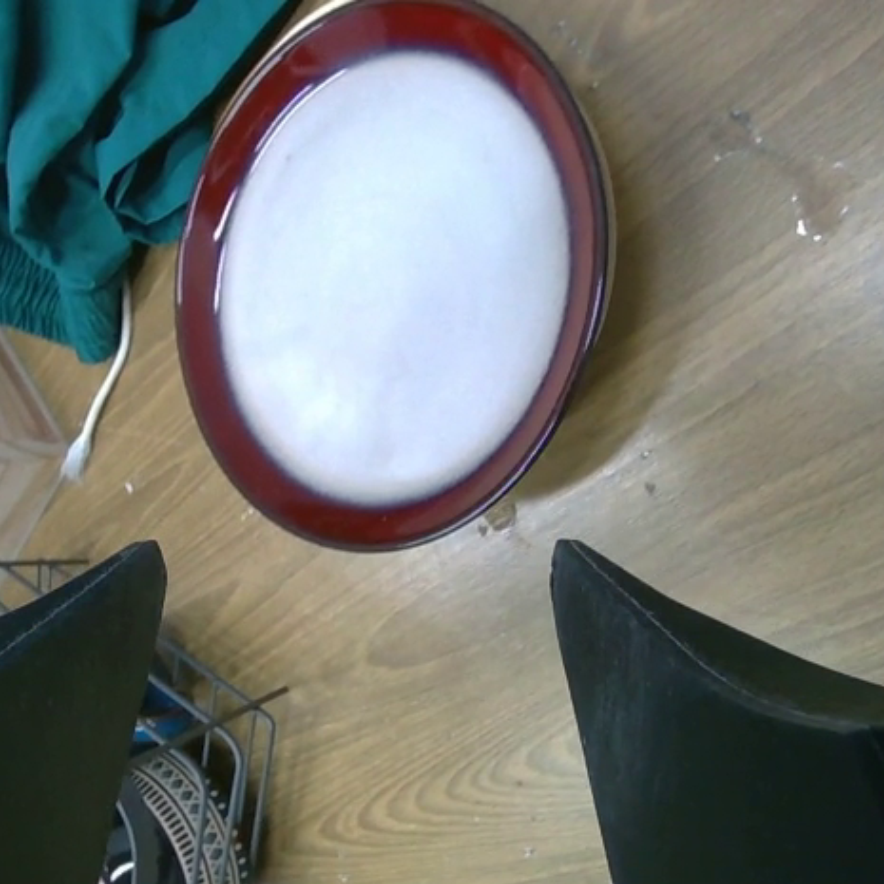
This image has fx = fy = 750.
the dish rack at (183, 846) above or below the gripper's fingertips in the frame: below
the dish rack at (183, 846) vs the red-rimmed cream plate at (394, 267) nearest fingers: the red-rimmed cream plate
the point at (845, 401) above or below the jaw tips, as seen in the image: above
